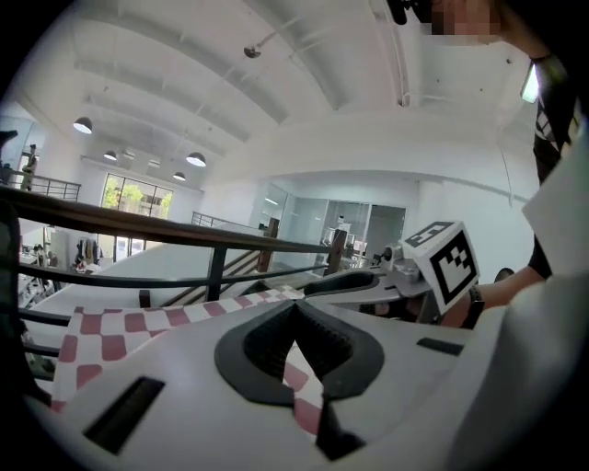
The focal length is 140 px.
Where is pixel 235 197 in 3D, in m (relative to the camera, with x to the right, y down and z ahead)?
(-1.906, -1.165, 4.171)

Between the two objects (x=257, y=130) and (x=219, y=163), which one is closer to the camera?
(x=257, y=130)

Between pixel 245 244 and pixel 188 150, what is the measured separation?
6.440m

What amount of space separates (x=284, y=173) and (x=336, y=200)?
2072 millimetres

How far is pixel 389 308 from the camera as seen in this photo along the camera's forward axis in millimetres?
107

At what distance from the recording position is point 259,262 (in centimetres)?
276.7

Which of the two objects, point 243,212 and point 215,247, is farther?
point 243,212

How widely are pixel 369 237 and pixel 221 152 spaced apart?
6.031 m

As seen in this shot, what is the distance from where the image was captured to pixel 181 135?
10.976ft

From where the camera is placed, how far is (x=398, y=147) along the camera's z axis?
1.486 metres

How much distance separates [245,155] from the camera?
380.7cm

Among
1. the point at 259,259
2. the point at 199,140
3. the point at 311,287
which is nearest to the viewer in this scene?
the point at 311,287

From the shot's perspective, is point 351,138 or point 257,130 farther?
point 257,130

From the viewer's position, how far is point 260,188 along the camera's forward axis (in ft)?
12.149

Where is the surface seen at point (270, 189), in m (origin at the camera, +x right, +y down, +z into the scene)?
(-0.775, -1.379, 4.225)

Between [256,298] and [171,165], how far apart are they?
728.5 cm

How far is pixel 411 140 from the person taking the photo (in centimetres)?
138.6

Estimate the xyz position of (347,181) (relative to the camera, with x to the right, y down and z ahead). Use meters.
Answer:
(1.481, -1.467, 3.642)

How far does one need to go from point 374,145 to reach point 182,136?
18.588ft

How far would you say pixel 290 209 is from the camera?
4.777 metres

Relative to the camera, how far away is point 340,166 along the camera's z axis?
6.432ft

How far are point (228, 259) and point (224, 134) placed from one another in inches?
160.48

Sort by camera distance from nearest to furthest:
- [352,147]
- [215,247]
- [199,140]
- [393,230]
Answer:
[215,247]
[352,147]
[393,230]
[199,140]
